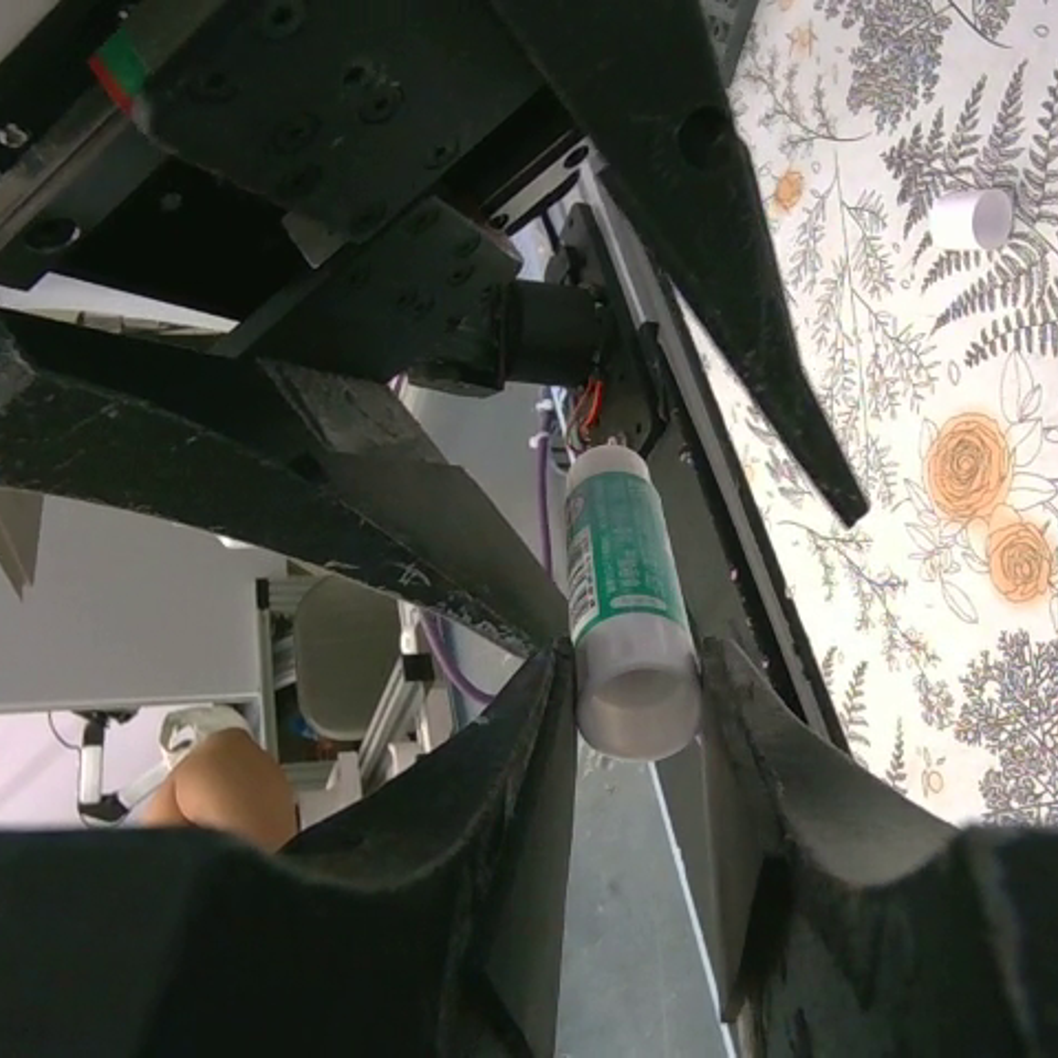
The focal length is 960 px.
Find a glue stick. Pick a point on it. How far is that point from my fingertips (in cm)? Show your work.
Where the fingertips would meet: at (640, 657), depth ≈ 14.9 cm
Glue stick: at (640, 688), depth ≈ 13.8 cm
Forward = object depth - fingertip depth = 13.8 - 14.9 = -1.1 cm
Right of the fingertips ≈ 0.0 cm
Down from the fingertips ≈ 0.3 cm
Distance = sqrt(forward^2 + right^2 + down^2) = sqrt((-1.1)^2 + 0.0^2 + 0.3^2) = 1.1 cm
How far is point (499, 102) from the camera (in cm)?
13.2
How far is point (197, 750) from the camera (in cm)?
102.8
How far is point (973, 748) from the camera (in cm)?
33.8
